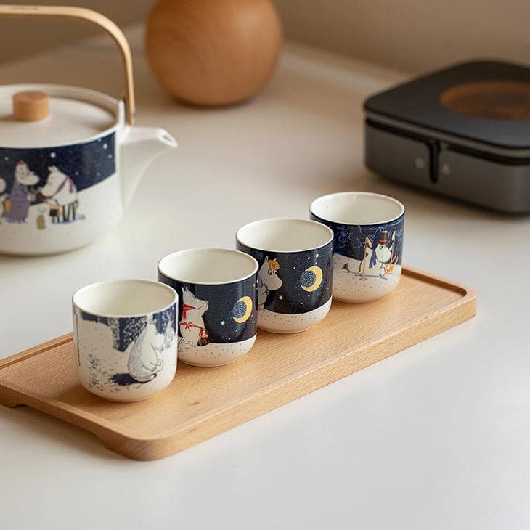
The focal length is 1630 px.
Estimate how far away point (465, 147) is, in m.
1.41
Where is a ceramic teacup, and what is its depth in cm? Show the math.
Location: (125, 337)
Edges: (125, 279), (125, 400)
Apparent size = 400 - 279 = 121 px
Real size ~ 7.8 cm
Depth = focal length * real size / apparent size = 1630 * 7.8 / 121 = 105.1 cm
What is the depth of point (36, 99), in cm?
129.7
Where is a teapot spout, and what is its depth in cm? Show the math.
Location: (140, 155)
Edges: (123, 205), (155, 127)
Apparent size = sqrt((155 - 123)**2 + (205 - 127)**2) = 84 px
Real size ~ 7.0 cm
Depth = focal length * real size / apparent size = 1630 * 7.0 / 84 = 135.8 cm
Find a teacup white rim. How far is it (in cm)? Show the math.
Location: (125, 281)
Edges: (72, 298), (178, 295)
Apparent size = sqrt((178 - 72)**2 + (298 - 295)**2) = 106 px
Real size ~ 7.1 cm
Depth = focal length * real size / apparent size = 1630 * 7.1 / 106 = 109.2 cm
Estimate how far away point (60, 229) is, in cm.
130.3
